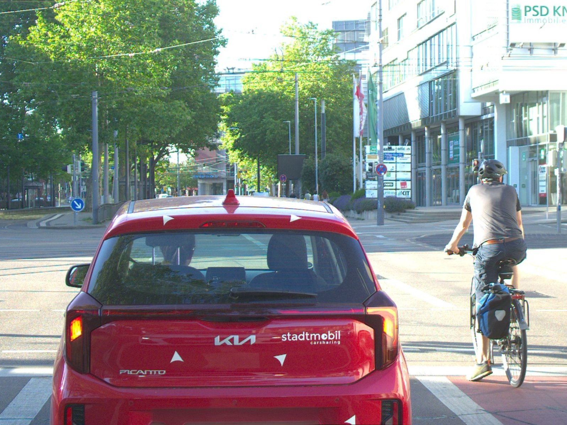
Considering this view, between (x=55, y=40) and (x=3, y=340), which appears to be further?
(x=55, y=40)

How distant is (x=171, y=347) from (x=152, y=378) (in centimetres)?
15

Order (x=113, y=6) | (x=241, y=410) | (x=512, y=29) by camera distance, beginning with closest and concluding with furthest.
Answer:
(x=241, y=410) → (x=113, y=6) → (x=512, y=29)

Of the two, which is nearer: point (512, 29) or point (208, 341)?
point (208, 341)

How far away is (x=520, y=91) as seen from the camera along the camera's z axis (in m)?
71.8

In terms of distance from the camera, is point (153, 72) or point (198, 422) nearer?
point (198, 422)

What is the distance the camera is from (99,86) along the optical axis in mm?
62182

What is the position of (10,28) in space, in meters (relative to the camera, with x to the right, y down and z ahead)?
(-17.49, -11.75, 78.05)

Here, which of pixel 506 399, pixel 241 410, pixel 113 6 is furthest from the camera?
pixel 113 6

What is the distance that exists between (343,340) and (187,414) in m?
0.72

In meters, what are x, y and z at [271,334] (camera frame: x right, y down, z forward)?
(-0.05, 0.51, 5.07)

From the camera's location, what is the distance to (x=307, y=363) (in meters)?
5.11

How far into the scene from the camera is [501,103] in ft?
258

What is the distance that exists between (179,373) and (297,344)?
0.51 meters

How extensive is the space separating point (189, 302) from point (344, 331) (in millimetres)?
669

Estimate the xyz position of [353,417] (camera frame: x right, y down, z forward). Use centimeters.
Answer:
(29, 85, 509)

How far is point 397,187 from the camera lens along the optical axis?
225 feet

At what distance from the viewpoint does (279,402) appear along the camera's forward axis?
5.09 m

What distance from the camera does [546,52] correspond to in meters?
66.4

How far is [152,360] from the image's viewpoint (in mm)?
5073

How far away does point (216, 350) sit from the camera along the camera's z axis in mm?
5118

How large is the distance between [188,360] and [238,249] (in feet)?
1.75

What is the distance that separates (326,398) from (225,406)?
0.42 m
